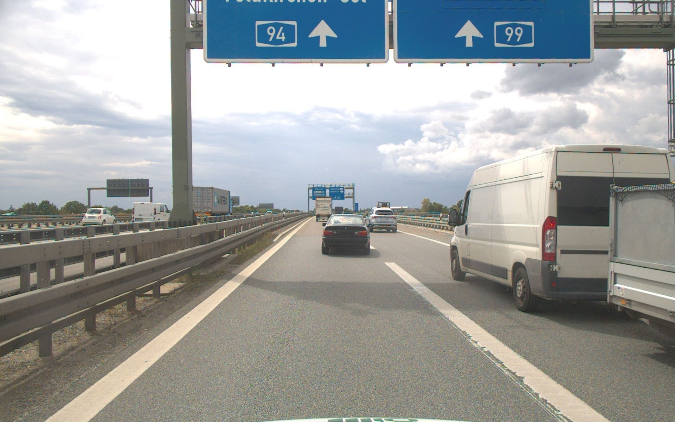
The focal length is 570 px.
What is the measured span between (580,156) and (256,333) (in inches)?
185

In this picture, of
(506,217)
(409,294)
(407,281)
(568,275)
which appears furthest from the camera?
(407,281)

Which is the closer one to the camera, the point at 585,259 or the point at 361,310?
the point at 585,259

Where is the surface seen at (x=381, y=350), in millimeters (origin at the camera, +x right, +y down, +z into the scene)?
(414, 1466, 6124)

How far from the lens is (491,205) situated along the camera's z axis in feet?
34.6

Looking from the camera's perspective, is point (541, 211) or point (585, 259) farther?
point (541, 211)

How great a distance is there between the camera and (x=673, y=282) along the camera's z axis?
541cm

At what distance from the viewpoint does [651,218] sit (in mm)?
5714

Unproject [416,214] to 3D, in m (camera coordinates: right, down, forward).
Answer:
(7.83, 0.71, 60.97)

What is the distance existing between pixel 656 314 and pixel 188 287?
822 centimetres

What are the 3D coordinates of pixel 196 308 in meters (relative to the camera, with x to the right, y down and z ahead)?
(-2.25, 1.48, 8.74)

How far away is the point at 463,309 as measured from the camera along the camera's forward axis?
8.91m

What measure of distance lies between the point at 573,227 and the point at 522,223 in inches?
48.3

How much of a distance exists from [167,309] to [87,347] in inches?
93.5

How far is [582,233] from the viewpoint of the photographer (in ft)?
24.1

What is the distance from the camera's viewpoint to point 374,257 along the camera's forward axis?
18.7m

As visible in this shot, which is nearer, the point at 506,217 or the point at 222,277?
the point at 506,217

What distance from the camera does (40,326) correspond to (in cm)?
514

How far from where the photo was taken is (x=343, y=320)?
7.94 m

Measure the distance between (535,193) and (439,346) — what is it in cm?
317

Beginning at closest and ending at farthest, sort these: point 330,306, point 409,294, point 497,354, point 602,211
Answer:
point 497,354
point 602,211
point 330,306
point 409,294

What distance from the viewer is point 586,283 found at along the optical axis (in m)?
7.36

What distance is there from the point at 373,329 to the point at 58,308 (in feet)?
12.0
